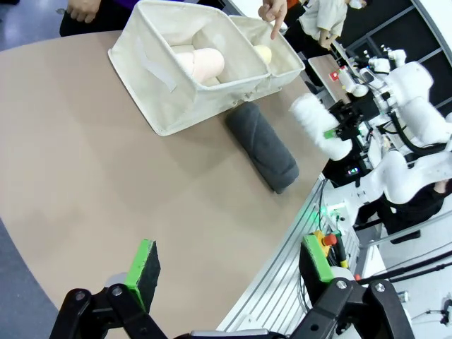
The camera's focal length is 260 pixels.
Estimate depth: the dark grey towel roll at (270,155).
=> 55.5cm
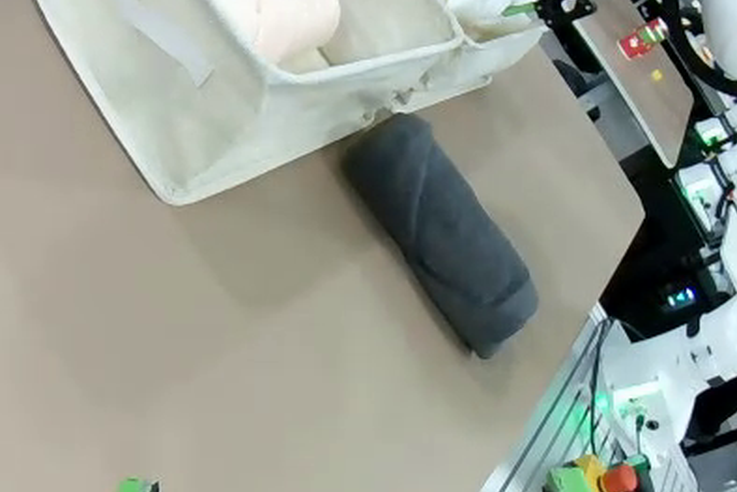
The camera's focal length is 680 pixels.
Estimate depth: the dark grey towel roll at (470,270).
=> 55.5cm
